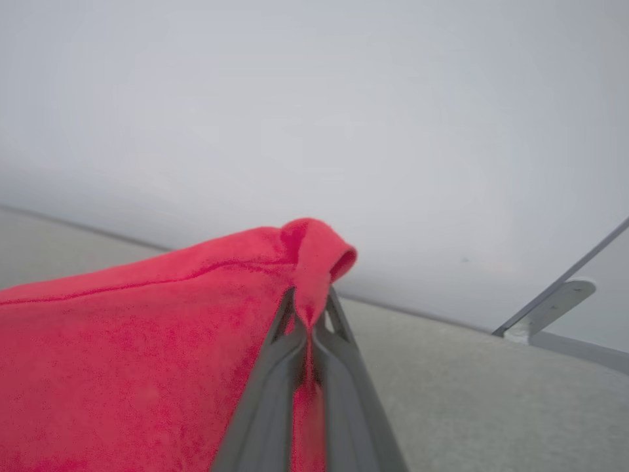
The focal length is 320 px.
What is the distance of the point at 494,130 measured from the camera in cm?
25.7

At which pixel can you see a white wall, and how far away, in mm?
(303, 98), 267 mm

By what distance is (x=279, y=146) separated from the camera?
306 millimetres

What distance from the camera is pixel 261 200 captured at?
0.363 m

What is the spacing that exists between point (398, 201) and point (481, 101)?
113mm

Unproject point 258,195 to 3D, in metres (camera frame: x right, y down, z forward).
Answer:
(-0.063, -0.045, 0.358)

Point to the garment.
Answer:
(80, 367)

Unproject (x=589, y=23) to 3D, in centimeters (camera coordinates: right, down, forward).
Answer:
(17.0, -13.1, 19.6)

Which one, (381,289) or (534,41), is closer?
(534,41)

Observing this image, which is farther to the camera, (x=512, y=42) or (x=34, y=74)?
(x=34, y=74)

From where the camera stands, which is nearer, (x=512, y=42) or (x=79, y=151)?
(x=512, y=42)

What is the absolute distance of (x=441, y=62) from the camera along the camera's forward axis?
22.9 centimetres

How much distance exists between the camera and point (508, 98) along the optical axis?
23.8cm

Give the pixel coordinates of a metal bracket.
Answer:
[545,308]

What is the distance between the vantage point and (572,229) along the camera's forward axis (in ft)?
1.012

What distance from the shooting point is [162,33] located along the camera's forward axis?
24.7cm

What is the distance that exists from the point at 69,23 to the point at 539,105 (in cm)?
37.9

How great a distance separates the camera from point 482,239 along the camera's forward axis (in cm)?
34.1

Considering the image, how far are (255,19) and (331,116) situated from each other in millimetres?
91

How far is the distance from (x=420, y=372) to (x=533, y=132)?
8.32 inches
